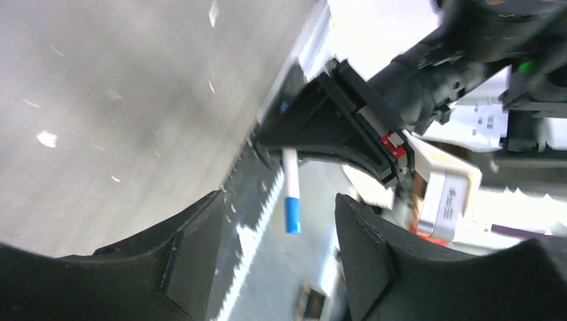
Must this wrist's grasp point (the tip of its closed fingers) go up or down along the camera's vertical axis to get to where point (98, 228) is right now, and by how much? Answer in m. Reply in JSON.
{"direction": "down", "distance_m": 0.041}

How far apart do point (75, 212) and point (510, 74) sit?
1.219 ft

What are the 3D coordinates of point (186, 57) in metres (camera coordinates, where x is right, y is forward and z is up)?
(-0.109, 0.325, 0.119)

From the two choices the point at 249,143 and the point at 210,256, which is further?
the point at 249,143

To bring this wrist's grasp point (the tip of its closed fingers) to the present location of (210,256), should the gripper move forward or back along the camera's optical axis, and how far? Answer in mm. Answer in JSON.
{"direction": "back", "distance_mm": 33}

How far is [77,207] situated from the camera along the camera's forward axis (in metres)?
0.240

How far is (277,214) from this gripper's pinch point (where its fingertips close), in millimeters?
377

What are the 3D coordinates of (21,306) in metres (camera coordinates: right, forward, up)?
(-0.034, 0.037, -0.019)

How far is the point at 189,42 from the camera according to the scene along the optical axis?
32.6cm

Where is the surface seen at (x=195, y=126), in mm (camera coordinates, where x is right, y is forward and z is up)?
(-105, 344, 43)

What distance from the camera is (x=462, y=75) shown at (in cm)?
21.1

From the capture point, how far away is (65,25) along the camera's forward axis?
0.732ft

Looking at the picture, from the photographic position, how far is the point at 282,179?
0.525 meters

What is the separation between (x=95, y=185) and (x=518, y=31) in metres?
0.323

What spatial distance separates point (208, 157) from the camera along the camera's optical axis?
0.367 m

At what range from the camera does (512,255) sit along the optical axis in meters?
0.037

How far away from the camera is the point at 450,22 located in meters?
0.183

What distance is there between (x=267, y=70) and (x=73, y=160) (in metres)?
0.307

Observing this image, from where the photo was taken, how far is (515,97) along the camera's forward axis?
0.712ft

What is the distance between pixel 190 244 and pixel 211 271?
0.034m

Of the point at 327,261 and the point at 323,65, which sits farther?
the point at 327,261

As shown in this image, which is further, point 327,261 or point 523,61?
point 327,261

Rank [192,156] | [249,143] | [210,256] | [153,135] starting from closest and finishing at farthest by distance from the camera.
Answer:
[210,256] < [153,135] < [192,156] < [249,143]

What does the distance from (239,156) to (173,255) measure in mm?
344

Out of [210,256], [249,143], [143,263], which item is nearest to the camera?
[143,263]

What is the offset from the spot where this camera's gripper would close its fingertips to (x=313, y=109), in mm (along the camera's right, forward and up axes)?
(28, 95, 63)

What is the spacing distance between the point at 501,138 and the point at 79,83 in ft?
1.626
